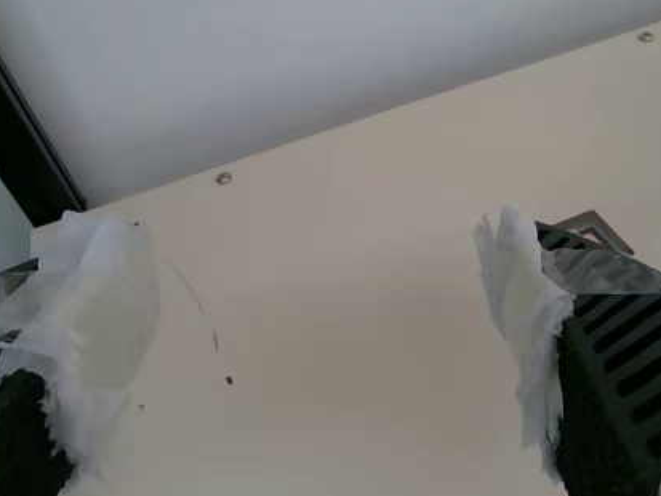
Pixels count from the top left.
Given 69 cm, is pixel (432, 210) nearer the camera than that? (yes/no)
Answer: yes
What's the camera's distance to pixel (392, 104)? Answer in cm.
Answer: 63.3 cm
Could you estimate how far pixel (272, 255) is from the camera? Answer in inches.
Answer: 19.2 in
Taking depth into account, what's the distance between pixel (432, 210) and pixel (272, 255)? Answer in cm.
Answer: 13.1 cm
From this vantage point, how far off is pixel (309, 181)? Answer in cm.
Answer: 53.8 cm
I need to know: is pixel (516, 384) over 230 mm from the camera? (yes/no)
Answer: yes
